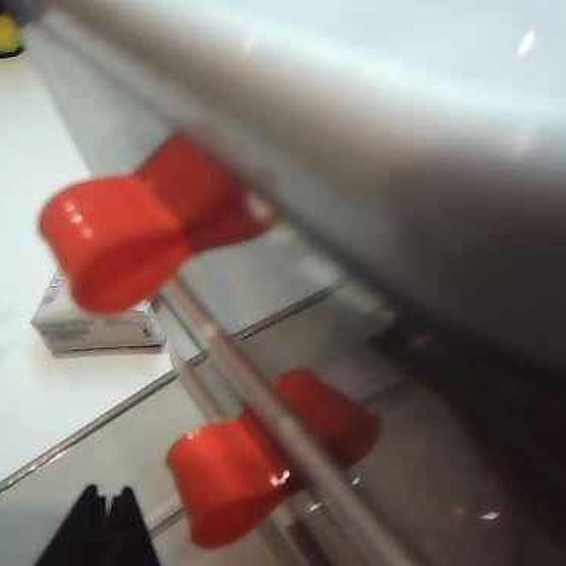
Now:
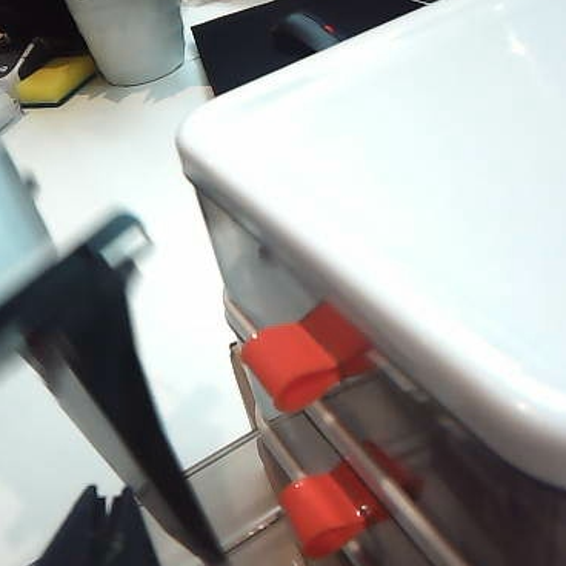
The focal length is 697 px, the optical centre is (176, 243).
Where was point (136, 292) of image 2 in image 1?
hidden
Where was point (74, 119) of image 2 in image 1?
[31, 67]
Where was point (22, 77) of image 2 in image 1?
out of view
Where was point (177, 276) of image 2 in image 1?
hidden
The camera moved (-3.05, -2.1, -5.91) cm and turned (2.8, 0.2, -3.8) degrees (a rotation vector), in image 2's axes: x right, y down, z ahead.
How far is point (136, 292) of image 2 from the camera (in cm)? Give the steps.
Same point in image 1: hidden, so can't triangulate
Depth by eye ≈ 55.4 cm
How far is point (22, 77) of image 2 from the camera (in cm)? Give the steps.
Same point in image 1: out of view, so can't triangulate
Depth by eye ≈ 100.2 cm
